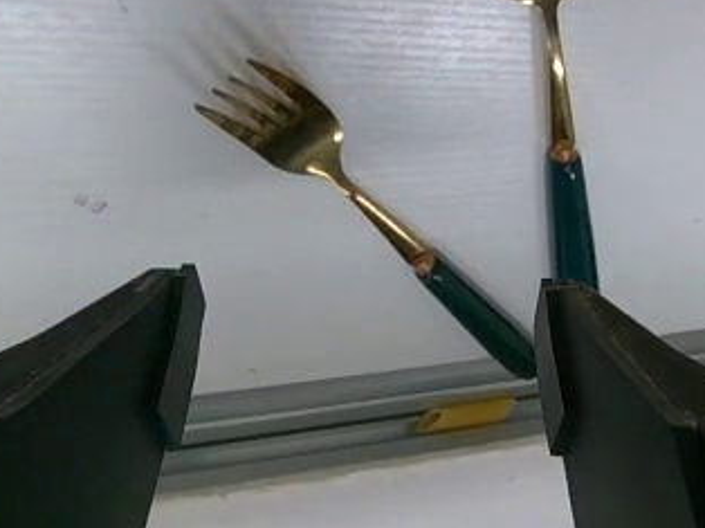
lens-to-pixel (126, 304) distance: 12.8cm
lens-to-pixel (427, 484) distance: 37.6cm
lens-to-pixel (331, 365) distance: 32.1cm
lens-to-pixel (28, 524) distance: 9.4cm
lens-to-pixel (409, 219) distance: 28.7cm
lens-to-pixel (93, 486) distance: 11.2cm
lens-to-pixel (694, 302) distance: 36.1cm
